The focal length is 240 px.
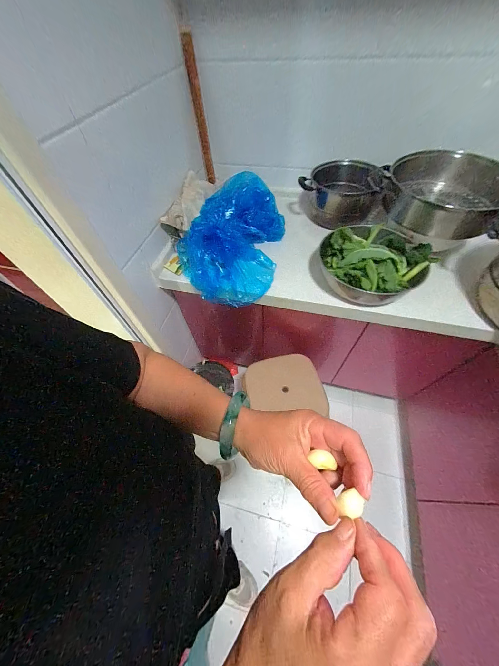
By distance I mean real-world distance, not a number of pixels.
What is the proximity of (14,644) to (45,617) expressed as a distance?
0.073 feet

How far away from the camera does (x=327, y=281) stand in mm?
780

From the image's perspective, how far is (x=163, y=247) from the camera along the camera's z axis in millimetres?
835

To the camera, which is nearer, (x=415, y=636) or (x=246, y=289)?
(x=415, y=636)

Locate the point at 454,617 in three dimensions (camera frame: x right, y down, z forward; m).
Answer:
(0.689, 0.958, 0.805)

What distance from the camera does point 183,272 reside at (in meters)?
0.82

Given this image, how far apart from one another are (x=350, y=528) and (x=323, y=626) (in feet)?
0.17

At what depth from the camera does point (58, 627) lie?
23.1 centimetres

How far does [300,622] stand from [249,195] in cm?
93.2

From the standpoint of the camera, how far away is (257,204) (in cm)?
82.1

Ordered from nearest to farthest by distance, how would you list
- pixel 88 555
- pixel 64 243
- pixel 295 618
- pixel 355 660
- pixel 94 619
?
pixel 355 660
pixel 295 618
pixel 94 619
pixel 88 555
pixel 64 243

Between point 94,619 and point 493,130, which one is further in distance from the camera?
point 493,130

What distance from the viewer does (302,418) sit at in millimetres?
219

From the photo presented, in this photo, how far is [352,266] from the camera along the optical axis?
0.74 metres

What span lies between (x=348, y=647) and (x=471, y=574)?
1.24 m

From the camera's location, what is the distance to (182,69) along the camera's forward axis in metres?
0.65

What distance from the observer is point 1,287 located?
257 mm

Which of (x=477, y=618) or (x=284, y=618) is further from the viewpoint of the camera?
(x=477, y=618)

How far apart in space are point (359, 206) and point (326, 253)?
0.21 metres

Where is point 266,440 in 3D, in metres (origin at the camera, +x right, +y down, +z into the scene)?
(0.015, 0.097, 0.216)

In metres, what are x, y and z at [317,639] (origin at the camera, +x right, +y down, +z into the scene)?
(0.035, 0.160, 0.125)

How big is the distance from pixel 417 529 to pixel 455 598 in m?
0.20

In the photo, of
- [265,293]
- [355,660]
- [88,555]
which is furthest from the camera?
[265,293]
